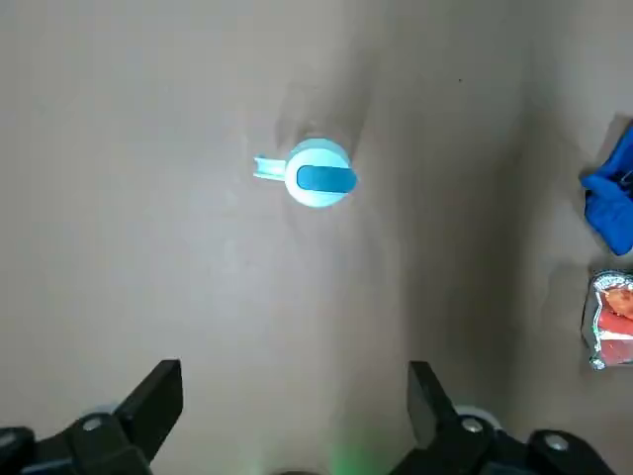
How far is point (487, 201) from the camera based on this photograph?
546 mm

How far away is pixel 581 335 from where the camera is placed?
0.609 m

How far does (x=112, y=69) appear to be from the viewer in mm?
490

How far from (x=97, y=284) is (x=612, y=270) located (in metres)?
0.775

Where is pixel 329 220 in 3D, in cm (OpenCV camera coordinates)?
(1.7, -3.3, 55.1)

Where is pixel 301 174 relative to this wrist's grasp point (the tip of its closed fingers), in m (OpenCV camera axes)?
(-0.007, -0.112, 0.190)

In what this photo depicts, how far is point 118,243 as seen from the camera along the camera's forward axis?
0.556m

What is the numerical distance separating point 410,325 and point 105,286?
1.544 ft

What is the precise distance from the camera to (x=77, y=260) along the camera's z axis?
56.2 cm

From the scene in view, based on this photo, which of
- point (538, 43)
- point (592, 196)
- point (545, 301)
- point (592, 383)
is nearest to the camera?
point (538, 43)

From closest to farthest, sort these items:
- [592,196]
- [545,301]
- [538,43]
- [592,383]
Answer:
[538,43] → [592,196] → [545,301] → [592,383]

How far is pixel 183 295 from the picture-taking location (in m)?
0.580

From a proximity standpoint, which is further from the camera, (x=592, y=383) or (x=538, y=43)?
(x=592, y=383)

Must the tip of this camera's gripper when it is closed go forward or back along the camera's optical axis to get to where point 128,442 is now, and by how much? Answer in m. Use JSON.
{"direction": "back", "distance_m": 0.072}

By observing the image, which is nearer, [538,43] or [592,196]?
[538,43]

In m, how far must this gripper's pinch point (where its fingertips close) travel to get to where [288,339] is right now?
0.460

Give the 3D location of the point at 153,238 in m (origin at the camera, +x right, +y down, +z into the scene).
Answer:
(-0.238, -0.006, 0.555)

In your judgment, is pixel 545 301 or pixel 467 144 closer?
pixel 467 144

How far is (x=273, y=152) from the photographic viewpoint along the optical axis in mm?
523

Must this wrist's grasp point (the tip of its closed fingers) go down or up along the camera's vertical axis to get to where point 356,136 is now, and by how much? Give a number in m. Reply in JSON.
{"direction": "up", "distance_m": 0.195}

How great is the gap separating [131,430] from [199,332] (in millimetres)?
516

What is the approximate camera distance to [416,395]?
12.5cm

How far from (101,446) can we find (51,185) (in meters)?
0.564

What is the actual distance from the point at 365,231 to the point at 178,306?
1.001 feet

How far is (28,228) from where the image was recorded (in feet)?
1.796

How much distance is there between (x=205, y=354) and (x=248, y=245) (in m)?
0.197

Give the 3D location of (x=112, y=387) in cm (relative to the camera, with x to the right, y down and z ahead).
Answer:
(-33.8, 23.7, 62.5)
